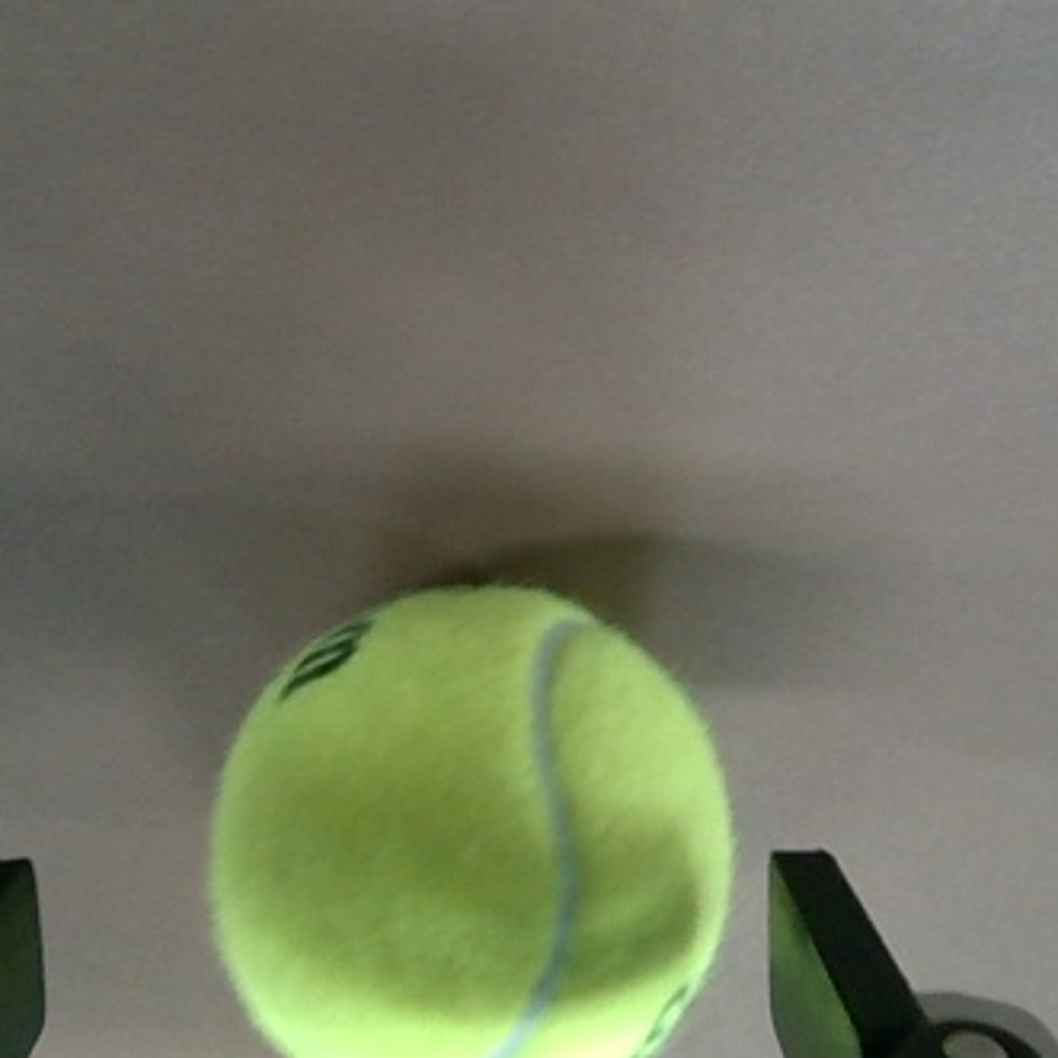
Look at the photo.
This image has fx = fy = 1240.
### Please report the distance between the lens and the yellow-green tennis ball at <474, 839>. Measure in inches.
5.2 in

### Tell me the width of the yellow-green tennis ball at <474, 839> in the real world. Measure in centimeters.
6.3 cm

